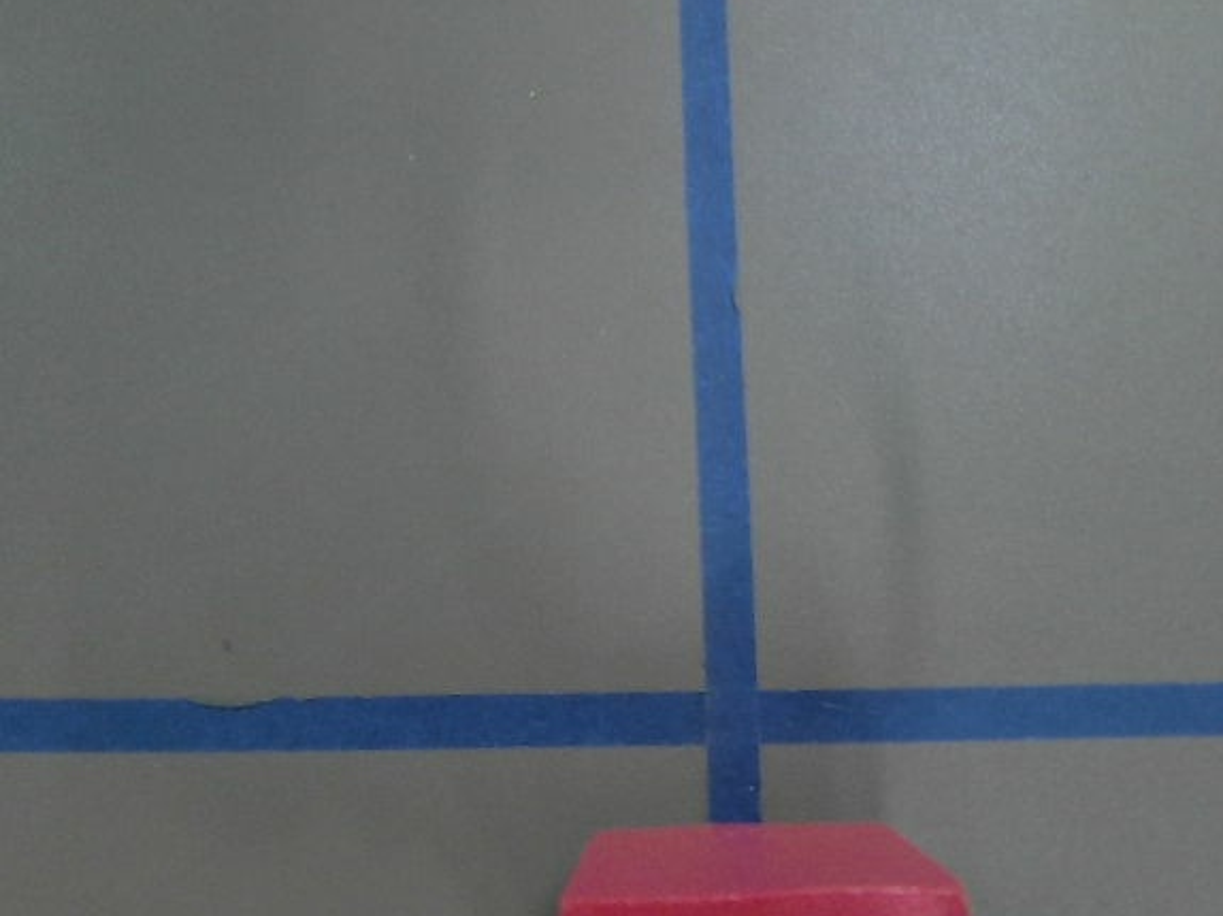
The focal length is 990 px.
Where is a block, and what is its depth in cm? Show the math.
Location: (689, 904)
Endpoints: (561, 906), (966, 906)
Apparent size = 966 - 561 = 405 px
Physical size ~ 5.3 cm
Distance from the camera = focal length * physical size / apparent size = 990 * 5.3 / 405 = 13.0 cm
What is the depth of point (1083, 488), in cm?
19.6
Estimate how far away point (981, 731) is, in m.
0.19
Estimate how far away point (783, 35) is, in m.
0.21
